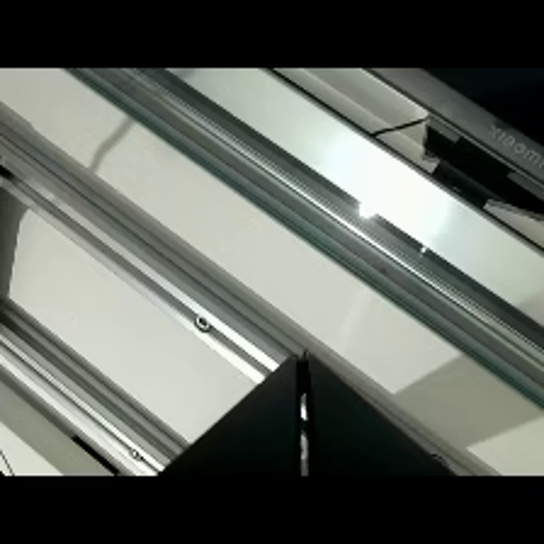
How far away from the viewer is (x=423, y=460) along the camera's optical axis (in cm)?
10.3

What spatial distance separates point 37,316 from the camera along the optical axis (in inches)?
13.59

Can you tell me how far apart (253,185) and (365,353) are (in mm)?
91

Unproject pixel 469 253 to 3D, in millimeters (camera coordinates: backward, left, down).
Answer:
(-218, -91, -19)

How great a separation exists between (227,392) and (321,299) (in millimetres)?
80

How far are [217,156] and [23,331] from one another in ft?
0.603

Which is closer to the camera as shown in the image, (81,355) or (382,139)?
(382,139)

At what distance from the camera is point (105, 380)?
346 millimetres

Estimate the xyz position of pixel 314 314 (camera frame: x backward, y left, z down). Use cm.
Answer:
(-26.0, -3.6, 0.6)

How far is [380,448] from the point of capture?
0.107 meters

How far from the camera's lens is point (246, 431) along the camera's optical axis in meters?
0.115

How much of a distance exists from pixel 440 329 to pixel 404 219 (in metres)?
0.049

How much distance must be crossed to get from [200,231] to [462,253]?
0.116m

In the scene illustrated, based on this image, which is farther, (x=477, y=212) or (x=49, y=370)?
(x=49, y=370)

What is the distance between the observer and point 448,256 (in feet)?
0.729

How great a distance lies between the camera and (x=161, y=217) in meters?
0.270

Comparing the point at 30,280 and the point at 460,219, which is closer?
the point at 460,219

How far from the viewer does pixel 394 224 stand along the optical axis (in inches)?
8.87

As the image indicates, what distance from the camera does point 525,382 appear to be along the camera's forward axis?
226 millimetres

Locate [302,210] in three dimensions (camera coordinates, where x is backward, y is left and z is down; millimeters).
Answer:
(-238, -28, -40)
